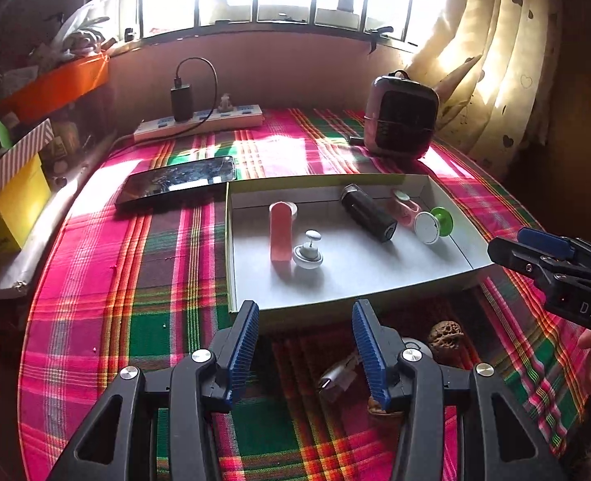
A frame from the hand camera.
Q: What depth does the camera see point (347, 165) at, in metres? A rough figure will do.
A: About 0.35 metres
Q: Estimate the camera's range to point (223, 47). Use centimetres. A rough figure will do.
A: About 45 centimetres
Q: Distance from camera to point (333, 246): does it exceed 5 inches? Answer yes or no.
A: Yes
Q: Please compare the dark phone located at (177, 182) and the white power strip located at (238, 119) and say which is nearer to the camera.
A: The dark phone
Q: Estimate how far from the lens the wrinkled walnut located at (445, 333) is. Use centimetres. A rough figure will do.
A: About 15 centimetres
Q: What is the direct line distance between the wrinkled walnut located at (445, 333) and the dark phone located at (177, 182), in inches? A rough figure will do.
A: About 12 inches
